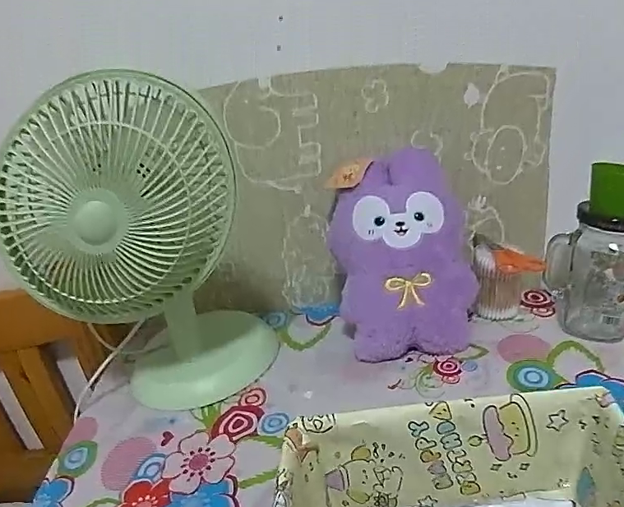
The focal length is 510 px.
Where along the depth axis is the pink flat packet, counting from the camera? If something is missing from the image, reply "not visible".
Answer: not visible
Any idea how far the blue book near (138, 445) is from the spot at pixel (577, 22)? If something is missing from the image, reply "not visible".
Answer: not visible
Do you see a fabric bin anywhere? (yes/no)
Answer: yes
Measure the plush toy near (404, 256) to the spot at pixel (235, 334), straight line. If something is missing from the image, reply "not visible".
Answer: 20.5 centimetres
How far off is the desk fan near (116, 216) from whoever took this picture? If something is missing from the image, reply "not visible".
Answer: 36.6 centimetres
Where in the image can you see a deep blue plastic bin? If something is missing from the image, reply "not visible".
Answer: not visible
